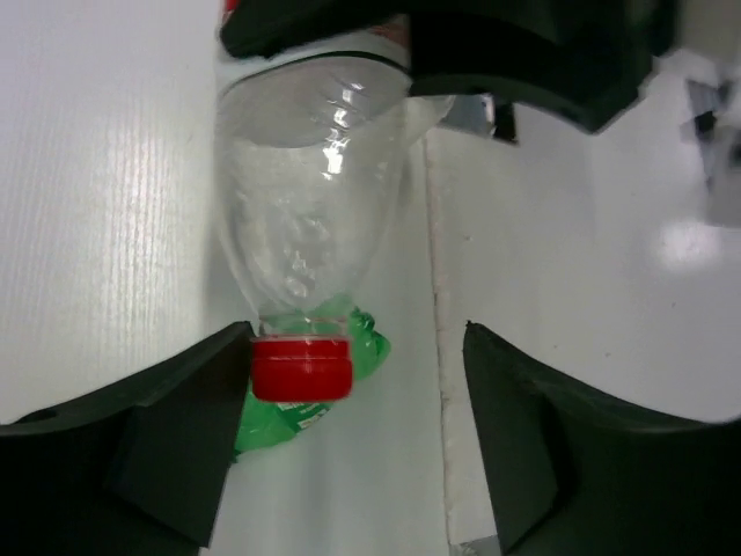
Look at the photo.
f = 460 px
1. Is the red cap at 294,370 small enough across to fit between gripper fingers set to 0.03 m?
(a) No
(b) Yes
b
2. Which direction on screen, down or up, brings the red cap at 294,370 to the bottle at 313,139?
(a) down
(b) up
b
